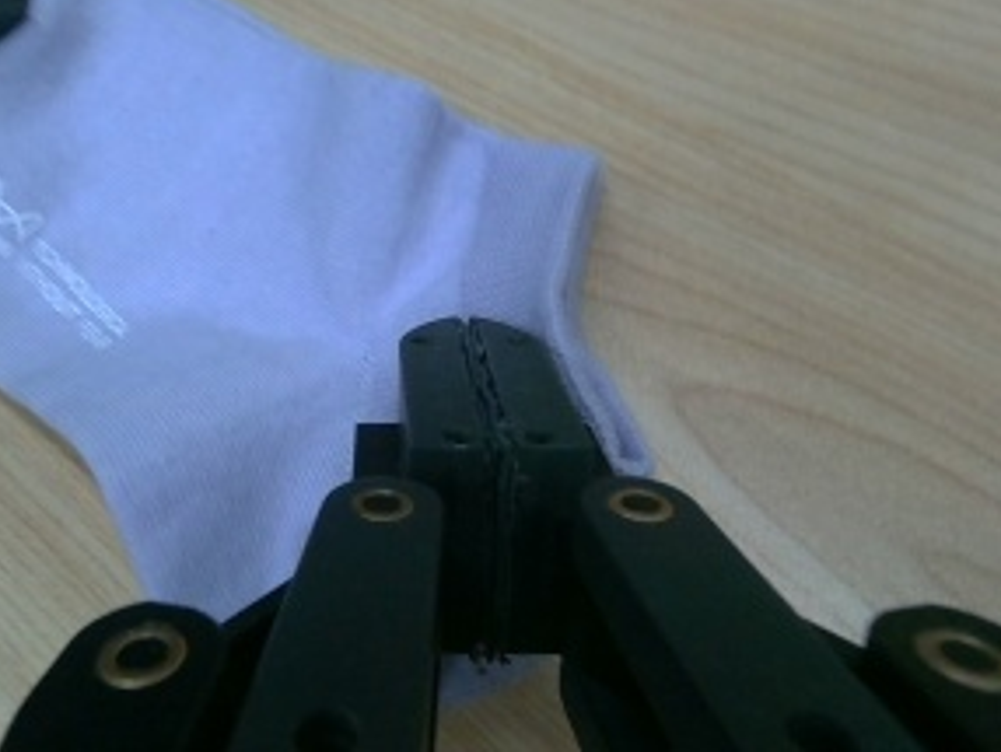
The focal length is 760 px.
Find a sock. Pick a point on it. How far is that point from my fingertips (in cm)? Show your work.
Where the fingertips would meet: at (458, 376), depth ≈ 11.2 cm
Sock: at (180, 204), depth ≈ 12.8 cm
Forward = object depth - fingertip depth = 12.8 - 11.2 = 1.6 cm
Right of the fingertips ≈ -4.5 cm
Down from the fingertips ≈ -2.8 cm
Distance = √(forward² + right² + down²) = √(1.6² + (-4.5)² + (-2.8)²) = 5.5 cm
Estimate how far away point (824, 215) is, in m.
0.126
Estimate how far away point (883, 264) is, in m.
0.121
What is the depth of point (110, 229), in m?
0.129
